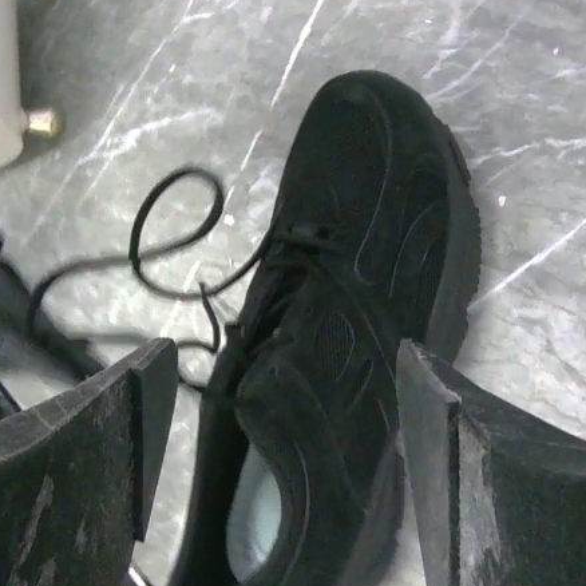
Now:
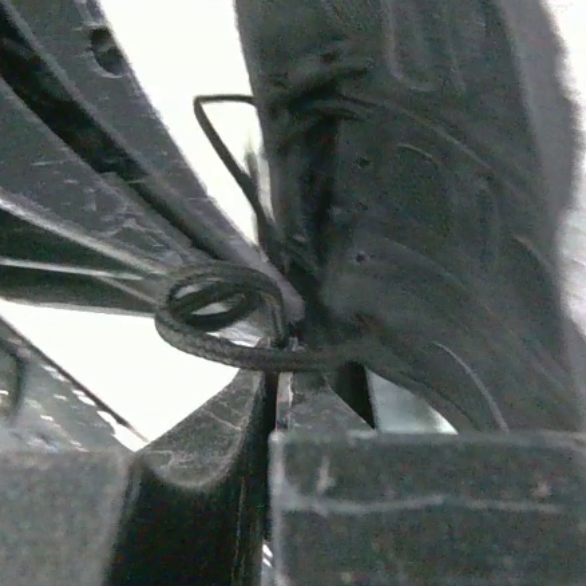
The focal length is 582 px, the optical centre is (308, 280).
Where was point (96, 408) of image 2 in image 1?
hidden
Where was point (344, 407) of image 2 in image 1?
on the gripper
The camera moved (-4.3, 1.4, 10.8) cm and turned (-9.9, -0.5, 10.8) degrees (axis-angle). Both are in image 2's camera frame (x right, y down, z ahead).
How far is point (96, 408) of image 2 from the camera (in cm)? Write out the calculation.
Match in image 1: hidden, so can't triangulate
Estimated depth: about 40.3 cm
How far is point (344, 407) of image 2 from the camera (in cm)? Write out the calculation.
Match in image 1: it moves with the camera, so can't triangulate
Estimated depth: about 9.8 cm
